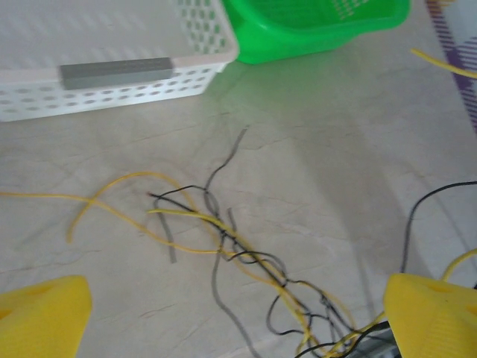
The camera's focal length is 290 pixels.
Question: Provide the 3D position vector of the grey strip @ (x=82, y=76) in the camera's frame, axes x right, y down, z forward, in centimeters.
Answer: [-10.4, -7.1, 19.9]

